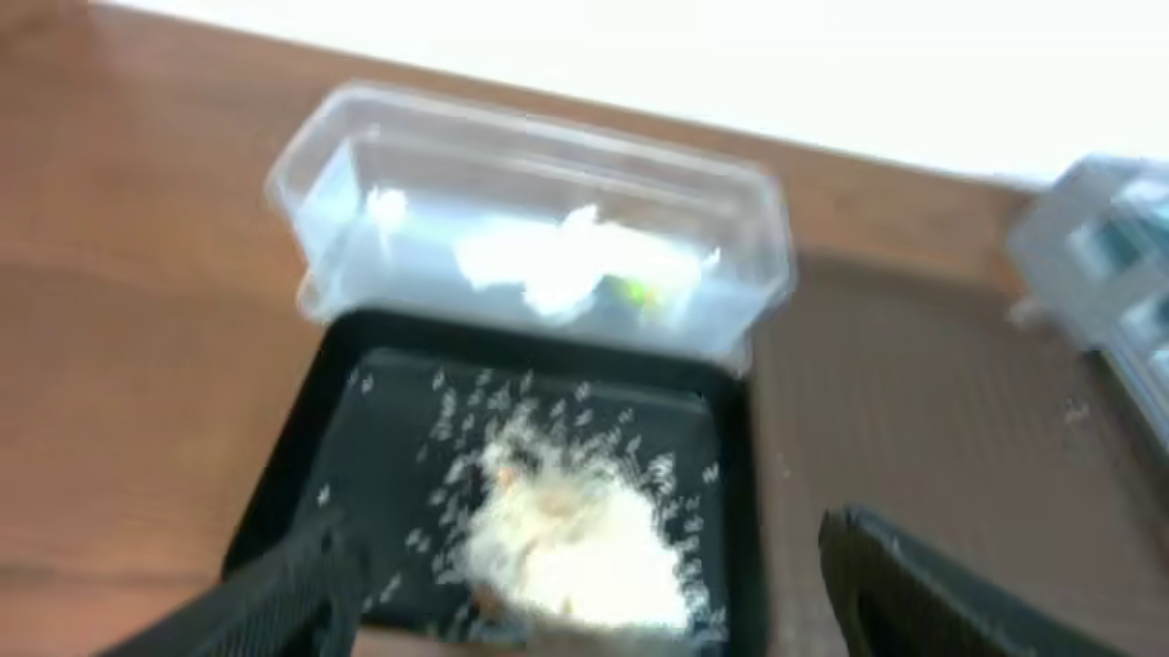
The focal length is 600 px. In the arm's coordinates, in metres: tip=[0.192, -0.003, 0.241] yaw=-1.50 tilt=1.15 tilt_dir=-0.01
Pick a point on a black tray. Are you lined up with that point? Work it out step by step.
Black tray: at (368, 449)
Where the gripper would land if lowered straight down: below the picture
Offset right in the picture ≈ -0.088 m
Offset up in the picture ≈ 0.138 m
Picture right, in the arm's axes = (cos(yaw), sin(yaw)) = (cos(-1.50), sin(-1.50)) = (0.071, -0.997)
Picture up, in the arm's axes = (-sin(yaw), cos(yaw)) = (0.997, 0.071)
Move = offset right × picture right + offset up × picture up = -0.088 × (0.071, -0.997) + 0.138 × (0.997, 0.071) = (0.131, 0.098) m
Target = tip + move = (0.192, -0.003) + (0.131, 0.098) = (0.323, 0.095) m
Distance to move = √(0.131² + 0.098²) = 0.164 m
Lined up (within 0.02 m)? 0.164 ≥ 0.02, so no
